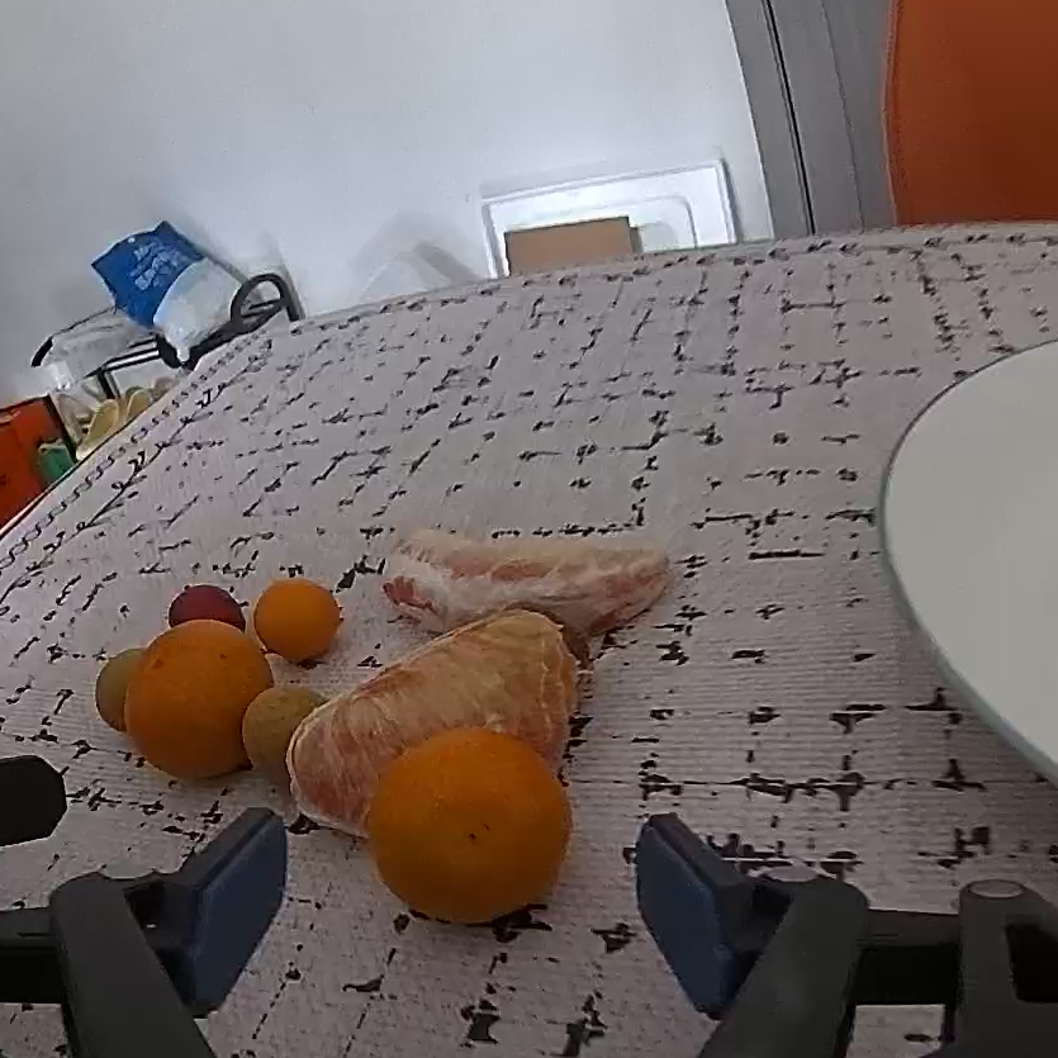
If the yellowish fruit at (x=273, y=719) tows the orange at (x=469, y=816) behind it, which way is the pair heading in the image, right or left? Left.
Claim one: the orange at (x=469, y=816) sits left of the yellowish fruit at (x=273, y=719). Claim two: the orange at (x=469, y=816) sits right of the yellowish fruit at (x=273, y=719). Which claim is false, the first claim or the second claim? The first claim.
